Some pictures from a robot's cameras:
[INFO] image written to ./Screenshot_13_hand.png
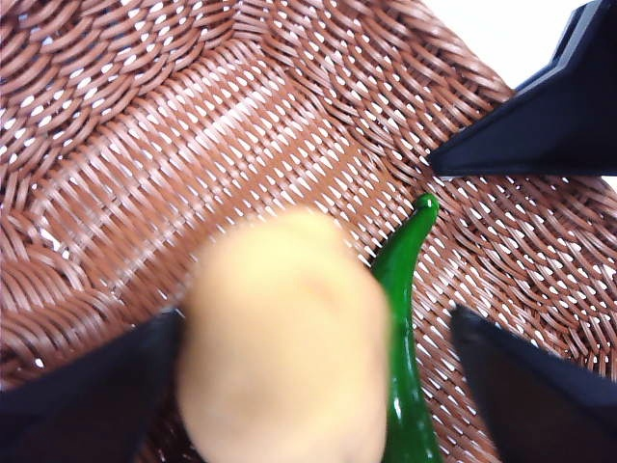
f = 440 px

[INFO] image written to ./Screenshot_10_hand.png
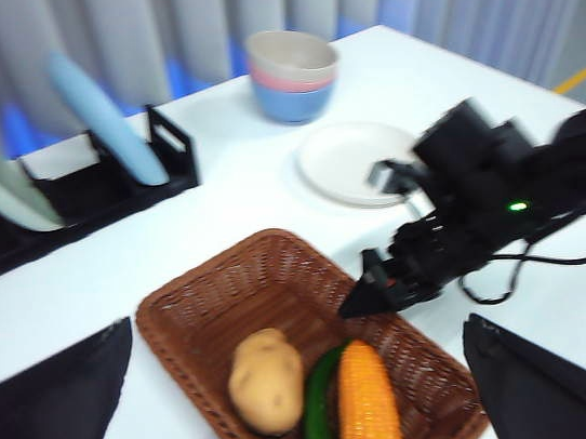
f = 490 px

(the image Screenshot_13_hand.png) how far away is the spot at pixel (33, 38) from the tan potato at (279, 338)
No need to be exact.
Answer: The Euclidean distance from the tan potato at (279, 338) to the spot at pixel (33, 38) measures 13cm.
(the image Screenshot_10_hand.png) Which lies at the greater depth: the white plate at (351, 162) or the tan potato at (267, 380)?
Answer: Between the tan potato at (267, 380) and the white plate at (351, 162), the one that lies farther from the camera is the white plate.
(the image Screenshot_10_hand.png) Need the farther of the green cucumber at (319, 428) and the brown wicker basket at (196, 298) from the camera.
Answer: From the camera's viewpoint, the farther of the green cucumber at (319, 428) and the brown wicker basket at (196, 298) is the brown wicker basket.
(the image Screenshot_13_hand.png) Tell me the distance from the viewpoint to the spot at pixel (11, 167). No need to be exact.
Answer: The range from the camera to the spot at pixel (11, 167) is 17cm.
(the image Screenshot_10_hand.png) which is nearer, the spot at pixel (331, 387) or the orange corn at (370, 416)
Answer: The nearer to the camera, of the spot at pixel (331, 387) and the orange corn at (370, 416), is the orange corn at (370, 416).
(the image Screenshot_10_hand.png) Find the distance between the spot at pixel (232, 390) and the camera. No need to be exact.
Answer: Measured from the camera, the spot at pixel (232, 390) is 42cm away.
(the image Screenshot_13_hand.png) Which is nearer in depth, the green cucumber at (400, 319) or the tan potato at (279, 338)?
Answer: Out of the green cucumber at (400, 319) and the tan potato at (279, 338), closest to the camera is the tan potato.
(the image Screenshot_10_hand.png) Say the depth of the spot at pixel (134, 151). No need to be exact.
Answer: The estimated depth of the spot at pixel (134, 151) from the camera is 59cm.
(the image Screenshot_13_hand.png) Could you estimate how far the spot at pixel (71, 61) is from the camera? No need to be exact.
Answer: The depth of the spot at pixel (71, 61) is 16cm.
